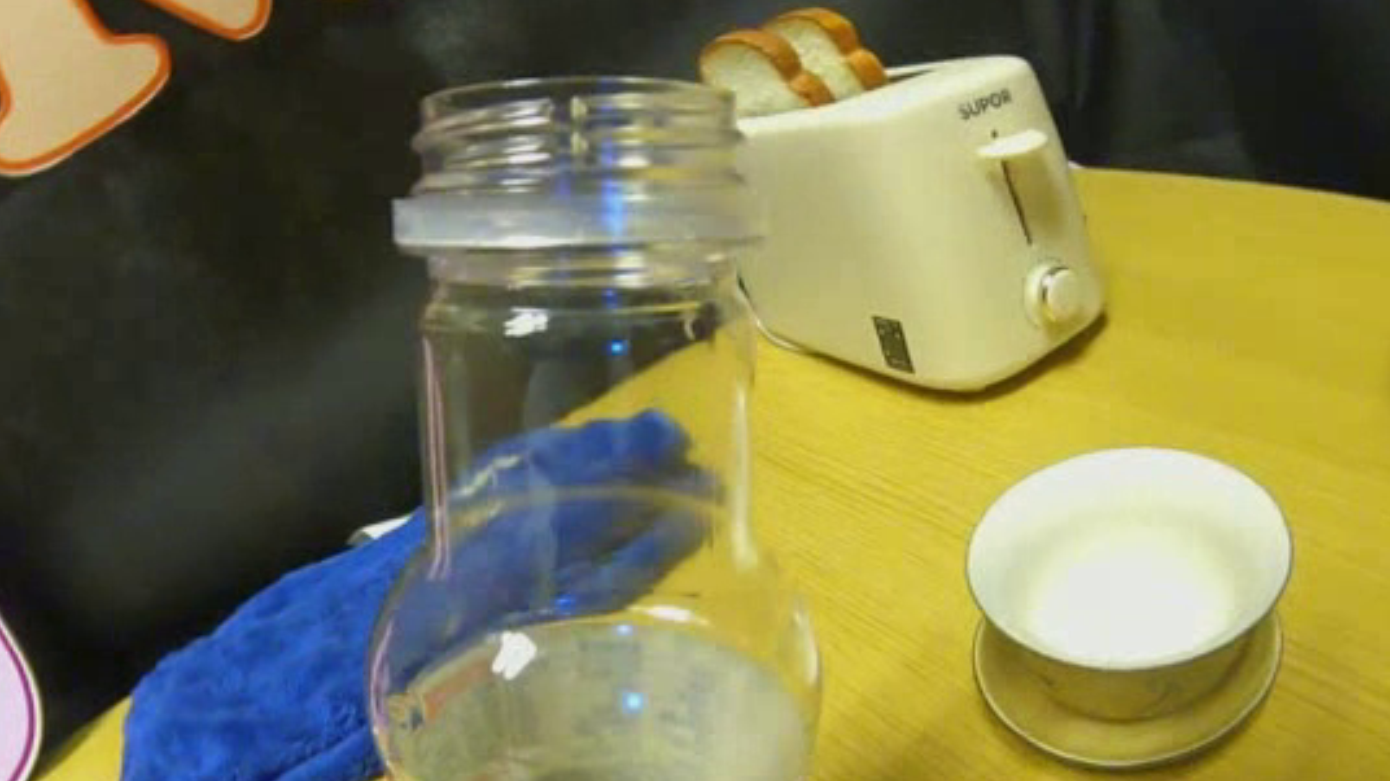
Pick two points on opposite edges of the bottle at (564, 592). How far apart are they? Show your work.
Physical size ≈ 4.7 cm
Opposite edges: (392, 592), (794, 592)
Size in the image = 794 - 392 = 402 px
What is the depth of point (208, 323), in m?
0.41
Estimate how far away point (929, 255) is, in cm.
31.0
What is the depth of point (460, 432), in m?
0.09
